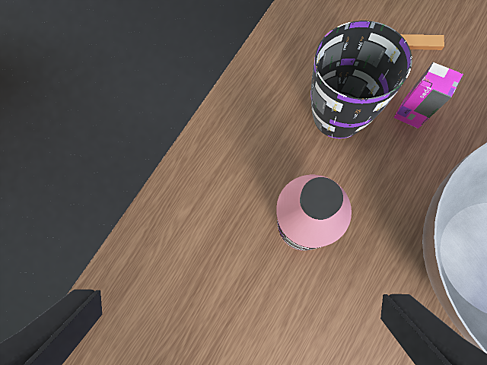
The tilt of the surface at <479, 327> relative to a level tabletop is 51 deg.
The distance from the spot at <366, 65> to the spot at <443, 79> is 8.8 cm.
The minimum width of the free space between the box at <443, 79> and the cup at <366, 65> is 2.7 cm.
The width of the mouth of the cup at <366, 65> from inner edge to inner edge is 9.5 cm.
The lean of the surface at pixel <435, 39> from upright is 90 deg.
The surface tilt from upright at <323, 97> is 1 deg.
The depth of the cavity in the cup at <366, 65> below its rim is 12.1 cm.
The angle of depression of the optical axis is 73 deg.
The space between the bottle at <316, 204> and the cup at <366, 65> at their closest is 9.0 cm.
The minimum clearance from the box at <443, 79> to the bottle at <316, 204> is 17.0 cm.
